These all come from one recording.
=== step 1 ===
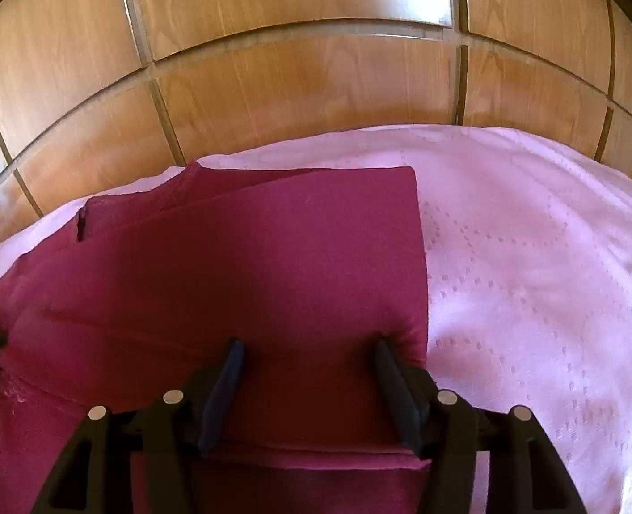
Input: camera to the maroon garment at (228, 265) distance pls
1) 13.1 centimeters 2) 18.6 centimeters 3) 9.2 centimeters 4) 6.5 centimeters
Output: 1) 13.1 centimeters
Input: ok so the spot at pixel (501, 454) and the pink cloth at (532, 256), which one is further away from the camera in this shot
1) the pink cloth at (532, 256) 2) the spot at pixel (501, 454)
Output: 1) the pink cloth at (532, 256)
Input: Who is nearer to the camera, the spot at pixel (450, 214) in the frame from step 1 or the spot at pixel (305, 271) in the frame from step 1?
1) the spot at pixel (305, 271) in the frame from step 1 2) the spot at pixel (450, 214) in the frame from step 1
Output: 1) the spot at pixel (305, 271) in the frame from step 1
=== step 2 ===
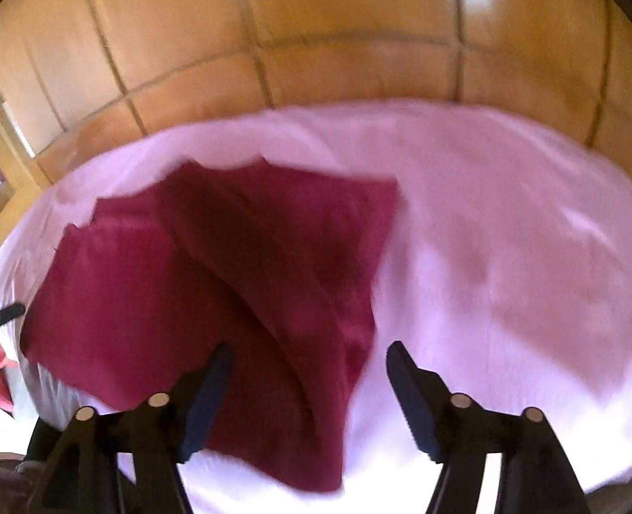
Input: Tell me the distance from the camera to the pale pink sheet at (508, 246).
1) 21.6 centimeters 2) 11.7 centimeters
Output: 1) 21.6 centimeters
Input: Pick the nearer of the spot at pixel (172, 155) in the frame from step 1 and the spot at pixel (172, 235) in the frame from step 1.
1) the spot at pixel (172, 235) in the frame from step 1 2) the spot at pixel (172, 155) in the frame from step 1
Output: 1) the spot at pixel (172, 235) in the frame from step 1
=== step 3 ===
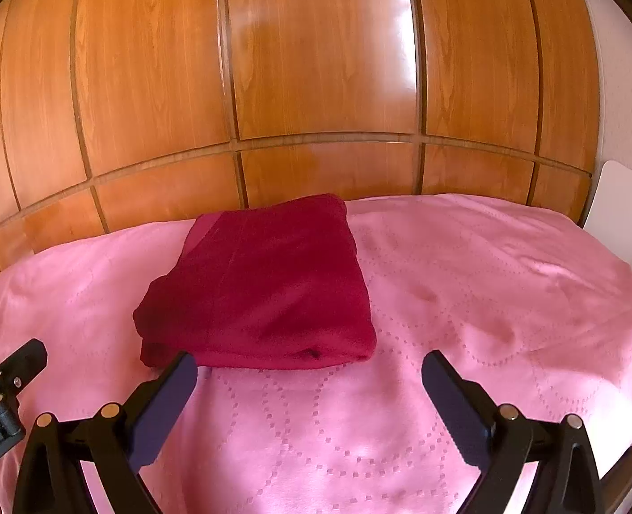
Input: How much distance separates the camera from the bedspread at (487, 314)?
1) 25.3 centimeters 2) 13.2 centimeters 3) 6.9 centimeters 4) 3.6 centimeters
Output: 1) 25.3 centimeters
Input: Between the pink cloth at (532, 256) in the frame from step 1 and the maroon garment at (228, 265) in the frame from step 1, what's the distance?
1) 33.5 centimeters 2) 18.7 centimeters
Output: 2) 18.7 centimeters
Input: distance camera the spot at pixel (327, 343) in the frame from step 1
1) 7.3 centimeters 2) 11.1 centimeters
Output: 2) 11.1 centimeters
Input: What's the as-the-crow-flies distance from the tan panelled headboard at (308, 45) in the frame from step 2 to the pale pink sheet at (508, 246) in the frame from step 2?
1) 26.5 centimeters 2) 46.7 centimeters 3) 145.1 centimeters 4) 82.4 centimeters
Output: 2) 46.7 centimeters
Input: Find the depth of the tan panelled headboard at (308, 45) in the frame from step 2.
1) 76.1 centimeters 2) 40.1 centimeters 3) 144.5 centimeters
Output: 2) 40.1 centimeters
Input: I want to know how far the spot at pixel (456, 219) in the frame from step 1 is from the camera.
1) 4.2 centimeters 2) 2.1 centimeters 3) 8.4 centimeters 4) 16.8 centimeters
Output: 4) 16.8 centimeters
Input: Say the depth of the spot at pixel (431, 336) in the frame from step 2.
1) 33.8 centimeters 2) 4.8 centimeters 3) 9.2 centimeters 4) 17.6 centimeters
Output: 4) 17.6 centimeters
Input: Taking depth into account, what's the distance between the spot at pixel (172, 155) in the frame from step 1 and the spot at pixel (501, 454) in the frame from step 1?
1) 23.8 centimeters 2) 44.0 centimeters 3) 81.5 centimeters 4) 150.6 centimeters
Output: 2) 44.0 centimeters
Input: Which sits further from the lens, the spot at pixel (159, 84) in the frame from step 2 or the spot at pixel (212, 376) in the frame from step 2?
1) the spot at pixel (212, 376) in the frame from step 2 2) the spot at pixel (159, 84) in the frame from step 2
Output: 2) the spot at pixel (159, 84) in the frame from step 2
